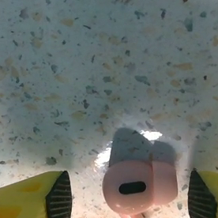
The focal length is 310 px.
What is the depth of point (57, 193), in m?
0.079
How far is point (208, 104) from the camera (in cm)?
8.6
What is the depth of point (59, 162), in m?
0.100
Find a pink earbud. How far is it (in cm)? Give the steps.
Location: (139, 183)
Edge pixels: (120, 215), (156, 161)
Span in pixels = √((156 - 120)² + (215 - 161)²) = 65 px
Physical span ≈ 1.9 cm
Distance = focal length × physical span / span in pixels = 310 × 1.9 / 65 = 9.1 cm
